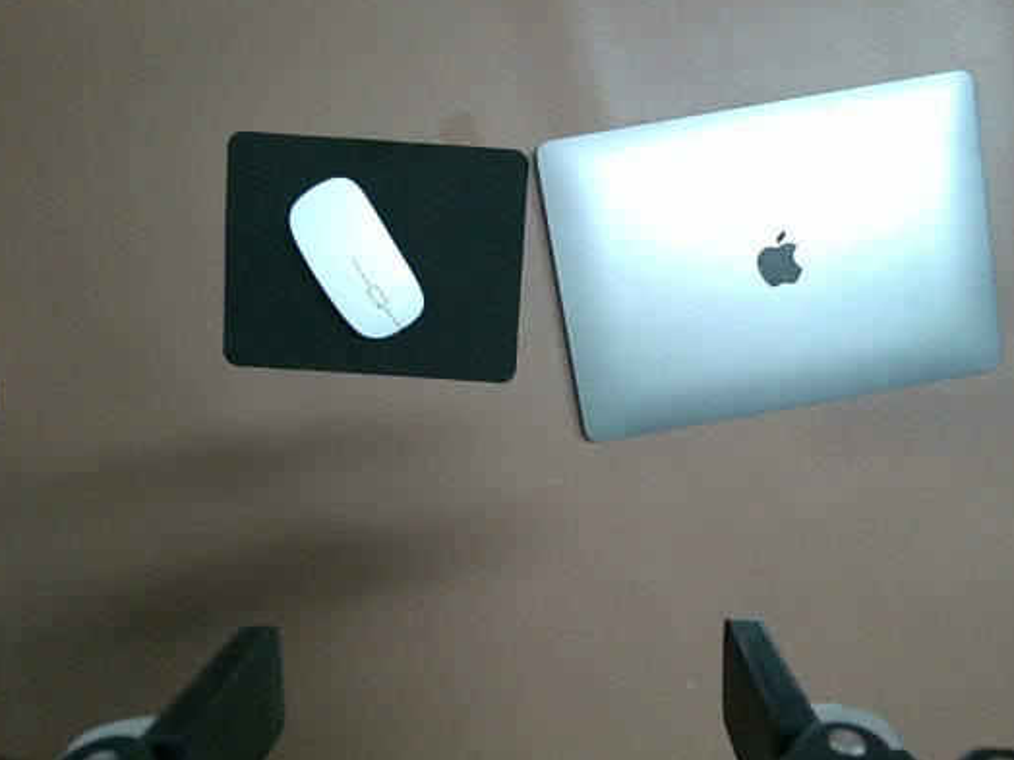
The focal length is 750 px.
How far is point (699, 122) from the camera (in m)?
0.51
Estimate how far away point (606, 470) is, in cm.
54.1
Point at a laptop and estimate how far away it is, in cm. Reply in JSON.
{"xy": [773, 256], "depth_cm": 51.9}
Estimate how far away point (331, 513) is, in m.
0.54
